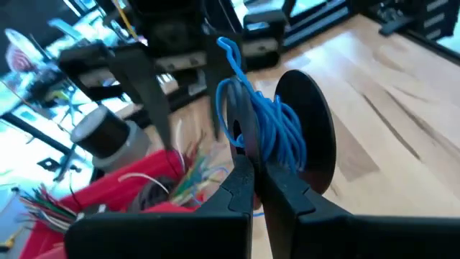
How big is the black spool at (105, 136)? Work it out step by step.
Actual span ≈ 11.0 cm
Edges: (83, 119), (119, 148)
Span in pixels = √((119 - 83)² + (148 - 119)²) = 46 px
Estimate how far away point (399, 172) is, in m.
0.29
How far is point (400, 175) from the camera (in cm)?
29.0
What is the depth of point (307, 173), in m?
0.12
